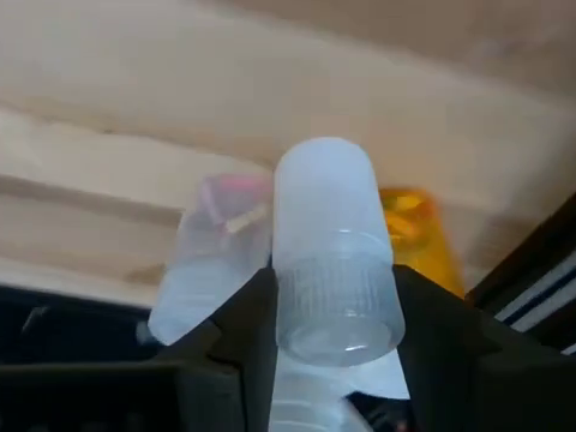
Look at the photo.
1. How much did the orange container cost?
The photo can't tell.
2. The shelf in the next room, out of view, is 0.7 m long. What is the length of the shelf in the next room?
0.7 m
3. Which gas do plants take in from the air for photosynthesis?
Carbon dioxide
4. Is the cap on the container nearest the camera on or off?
The cap is on, so it is closed.
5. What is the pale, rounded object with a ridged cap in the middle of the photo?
It appears to be a small white plastic bottle.
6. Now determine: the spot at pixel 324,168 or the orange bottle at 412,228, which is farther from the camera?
the orange bottle at 412,228
